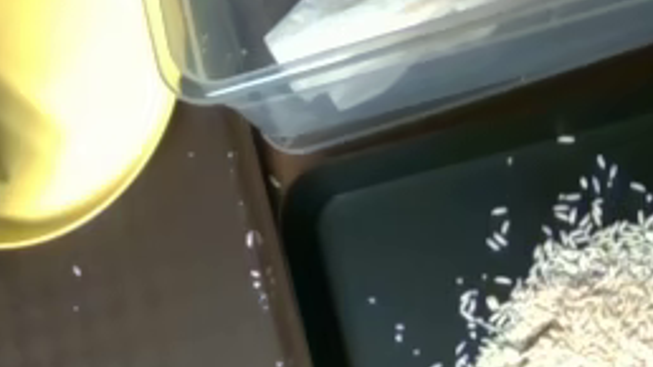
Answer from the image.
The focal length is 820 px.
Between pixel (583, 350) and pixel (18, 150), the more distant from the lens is pixel (18, 150).
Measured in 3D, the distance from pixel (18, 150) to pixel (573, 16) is 27.7 cm.
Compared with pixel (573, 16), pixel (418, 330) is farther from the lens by 9.3 cm.
